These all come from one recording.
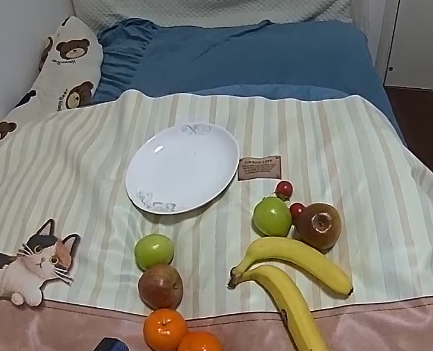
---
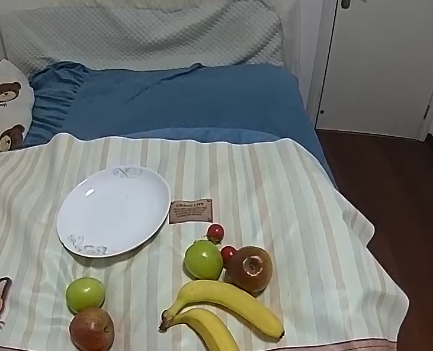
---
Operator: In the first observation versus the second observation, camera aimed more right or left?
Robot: Left.
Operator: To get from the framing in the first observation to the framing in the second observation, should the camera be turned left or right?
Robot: Right.
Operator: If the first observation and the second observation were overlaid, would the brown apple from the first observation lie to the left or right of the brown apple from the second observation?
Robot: Right.
